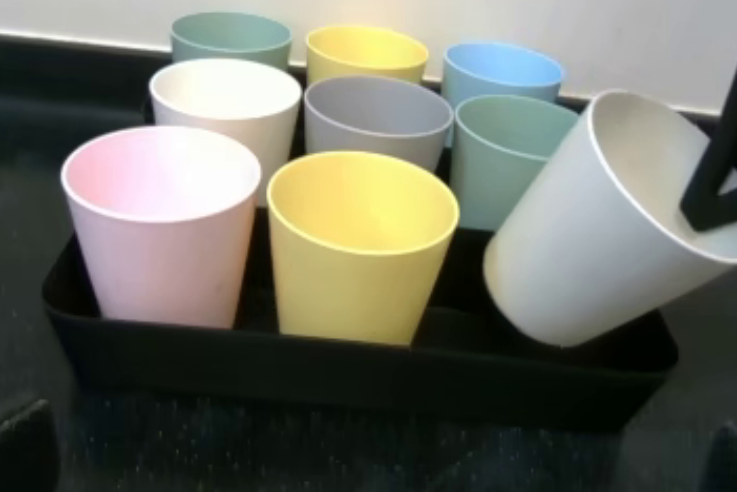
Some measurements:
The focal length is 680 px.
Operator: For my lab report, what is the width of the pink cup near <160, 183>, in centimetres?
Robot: About 6.5 cm
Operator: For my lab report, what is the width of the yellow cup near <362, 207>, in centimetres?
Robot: About 6.7 cm
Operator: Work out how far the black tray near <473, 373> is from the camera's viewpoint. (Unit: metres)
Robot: About 0.279 m
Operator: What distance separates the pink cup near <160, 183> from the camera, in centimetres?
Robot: About 29.9 cm
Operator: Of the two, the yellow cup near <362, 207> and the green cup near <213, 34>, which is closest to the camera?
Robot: The yellow cup
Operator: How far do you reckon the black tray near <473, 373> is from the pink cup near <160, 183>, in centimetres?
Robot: About 15.7 cm
